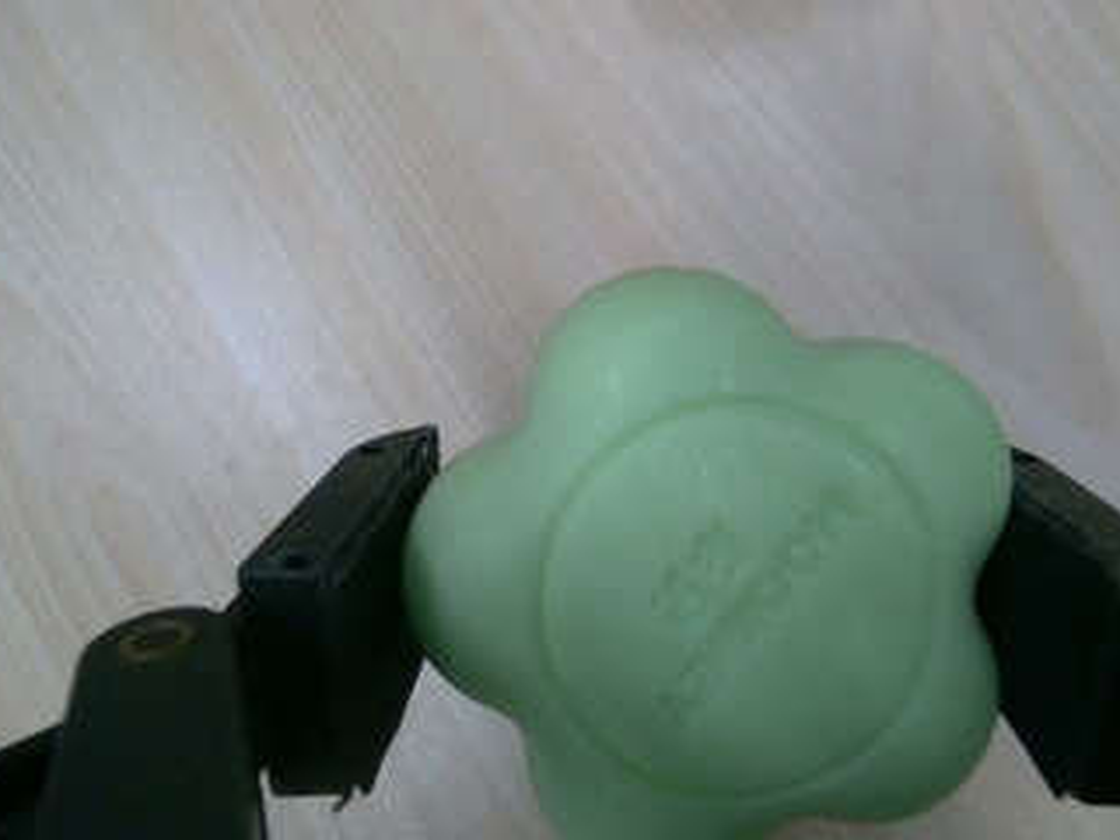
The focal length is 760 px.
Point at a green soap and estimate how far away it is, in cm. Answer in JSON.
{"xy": [698, 551], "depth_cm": 6.7}
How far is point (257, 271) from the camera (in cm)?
14.8
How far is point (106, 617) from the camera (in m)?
0.144
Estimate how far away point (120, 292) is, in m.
0.148
